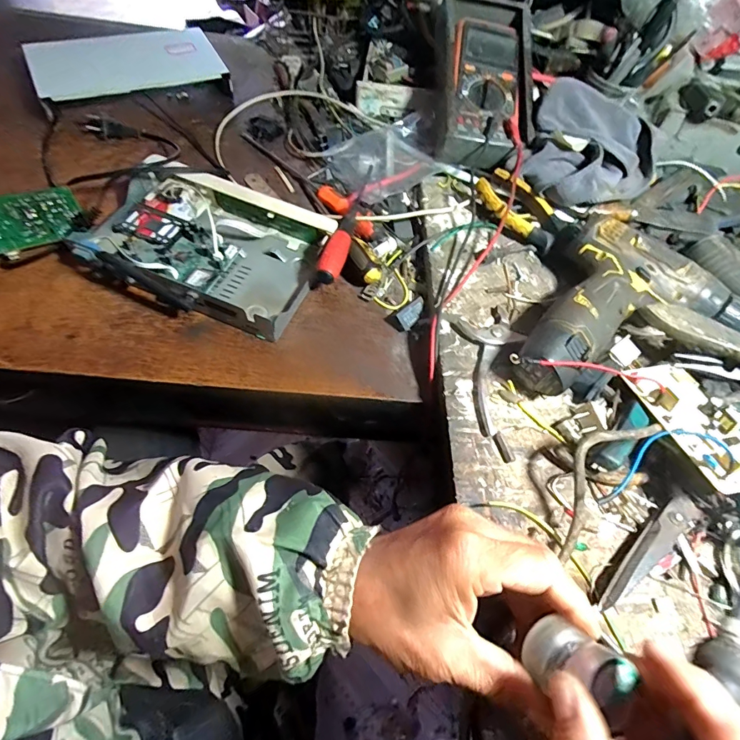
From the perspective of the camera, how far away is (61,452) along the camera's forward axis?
30.2 cm

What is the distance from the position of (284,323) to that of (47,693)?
29.6cm

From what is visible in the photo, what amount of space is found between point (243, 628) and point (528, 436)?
0.246 metres

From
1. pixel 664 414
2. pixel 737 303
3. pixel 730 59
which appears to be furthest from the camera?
pixel 730 59

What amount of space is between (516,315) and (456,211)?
0.497 feet

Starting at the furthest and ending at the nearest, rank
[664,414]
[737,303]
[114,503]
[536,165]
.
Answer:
[536,165] → [737,303] → [664,414] → [114,503]

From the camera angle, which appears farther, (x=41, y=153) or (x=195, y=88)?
(x=195, y=88)

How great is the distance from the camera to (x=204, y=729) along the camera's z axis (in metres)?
0.369

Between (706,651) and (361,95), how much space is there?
648 mm

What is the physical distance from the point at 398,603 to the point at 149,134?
1.851 feet

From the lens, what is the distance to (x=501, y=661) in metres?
0.216

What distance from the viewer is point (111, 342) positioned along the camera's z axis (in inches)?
15.24

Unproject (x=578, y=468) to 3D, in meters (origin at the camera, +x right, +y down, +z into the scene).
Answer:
(0.143, 0.067, 0.292)

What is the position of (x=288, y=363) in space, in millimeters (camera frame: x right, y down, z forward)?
(-77, -6, 398)

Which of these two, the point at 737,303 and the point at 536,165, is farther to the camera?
the point at 536,165

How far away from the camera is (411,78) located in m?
0.590

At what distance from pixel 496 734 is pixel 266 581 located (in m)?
0.162

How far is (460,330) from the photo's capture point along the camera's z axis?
15.52 inches

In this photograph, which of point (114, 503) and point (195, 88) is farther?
point (195, 88)

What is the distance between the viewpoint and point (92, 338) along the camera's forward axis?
38.8 cm

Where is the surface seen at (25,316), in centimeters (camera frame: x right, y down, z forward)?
(-31.2, -4.9, 38.5)

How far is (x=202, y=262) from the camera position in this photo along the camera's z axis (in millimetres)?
433

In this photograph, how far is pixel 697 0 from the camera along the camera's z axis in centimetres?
46.9
